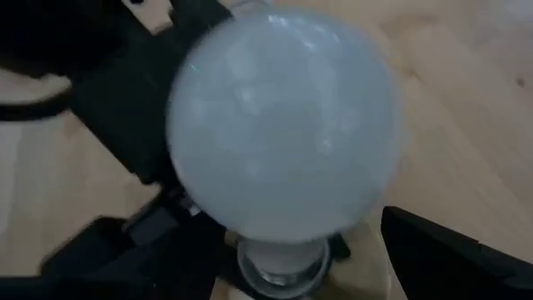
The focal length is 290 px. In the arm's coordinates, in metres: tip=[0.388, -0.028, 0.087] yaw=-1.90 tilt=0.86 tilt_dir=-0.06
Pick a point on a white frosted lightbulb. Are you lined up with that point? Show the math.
White frosted lightbulb: pixel (282, 126)
Where the gripper would land, going straight down: (324, 242)
Error right in the image ≈ 0.007 m (as if seen from straight overhead; perspective puts the point's pixel left of the landing spot)
Error up in the image ≈ 0.005 m
Image right, in the arm's axes = (cos(yaw), sin(yaw)) = (cos(-1.90), sin(-1.90)) = (-0.323, -0.946)
Image up, in the arm's axes = (-sin(yaw), cos(yaw)) = (0.946, -0.323)
Move = error right × image right + error up × image up = 0.007 × (-0.323, -0.946) + 0.005 × (0.946, -0.323) = (0.002, -0.008) m
Target = tip + move = (0.388, -0.028) + (0.002, -0.008) = (0.390, -0.036) m
Distance to move = √(0.002² + (-0.008)²) = 0.008 m
Lined up (within 0.02 m)? 0.008 < 0.02, so yes
